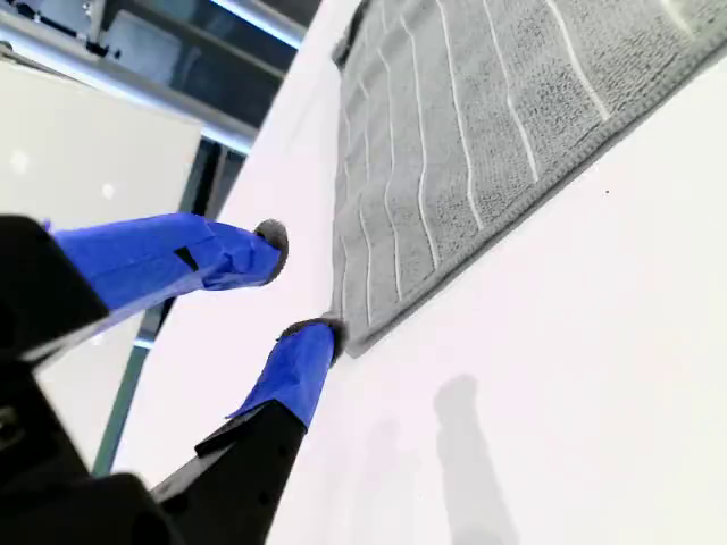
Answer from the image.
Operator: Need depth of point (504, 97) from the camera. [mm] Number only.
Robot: 201
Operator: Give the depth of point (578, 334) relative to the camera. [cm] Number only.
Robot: 13
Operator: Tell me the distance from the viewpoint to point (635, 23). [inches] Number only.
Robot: 6
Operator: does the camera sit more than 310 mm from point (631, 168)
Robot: No.
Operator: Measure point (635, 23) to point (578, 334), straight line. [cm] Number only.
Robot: 10
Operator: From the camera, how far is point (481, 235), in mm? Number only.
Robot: 181
